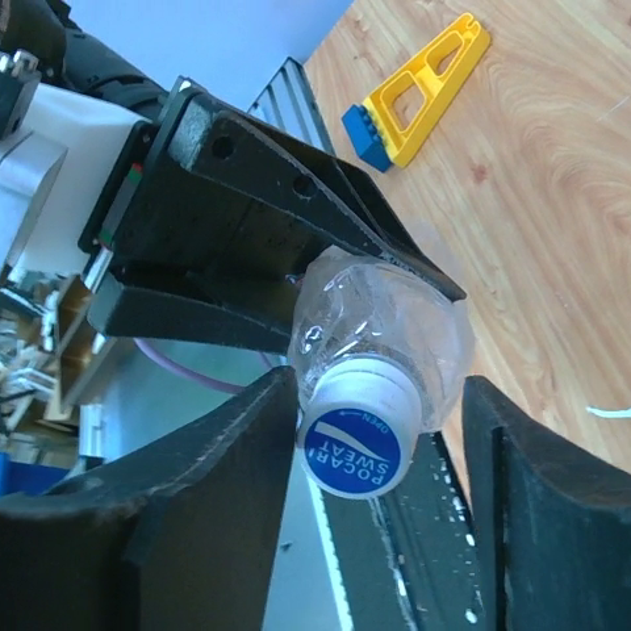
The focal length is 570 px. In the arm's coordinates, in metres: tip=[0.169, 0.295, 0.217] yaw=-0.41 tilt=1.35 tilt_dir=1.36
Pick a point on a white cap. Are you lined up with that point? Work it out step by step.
White cap: at (362, 420)
Going straight down, the gripper lands at: (378, 380)
Offset right in the image ≈ 0.007 m, after correcting for the viewing angle (in raw pixels, the point is left of the landing spot)
Offset up in the image ≈ -0.013 m
Image right, in the arm's axes = (cos(yaw), sin(yaw)) = (cos(-0.41), sin(-0.41)) = (0.917, -0.399)
Image up, in the arm's axes = (-sin(yaw), cos(yaw)) = (0.399, 0.917)
Move = offset right * image right + offset up * image up = 0.007 * (0.917, -0.399) + (-0.013) * (0.399, 0.917) = (0.001, -0.015) m
Goal = tip + move = (0.169, 0.295) + (0.001, -0.015) = (0.170, 0.280) m
Distance to move = sqrt(0.001^2 + (-0.015)^2) = 0.015 m
Lined up (within 0.02 m)? 0.015 < 0.02, so yes
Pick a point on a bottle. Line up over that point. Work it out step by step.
Bottle: at (380, 341)
Going straight down, the gripper lands at: (378, 380)
Offset right in the image ≈ -0.013 m
Offset up in the image ≈ 0.018 m
Image right, in the arm's axes = (cos(yaw), sin(yaw)) = (cos(-0.41), sin(-0.41)) = (0.917, -0.399)
Image up, in the arm's axes = (-sin(yaw), cos(yaw)) = (0.399, 0.917)
Move = offset right * image right + offset up * image up = -0.013 * (0.917, -0.399) + 0.018 * (0.399, 0.917) = (-0.005, 0.022) m
Goal = tip + move = (0.169, 0.295) + (-0.005, 0.022) = (0.164, 0.317) m
Distance to move = sqrt((-0.005)^2 + 0.022^2) = 0.023 m
Already lined up (within 0.02 m)? 0.023 >= 0.02, so no
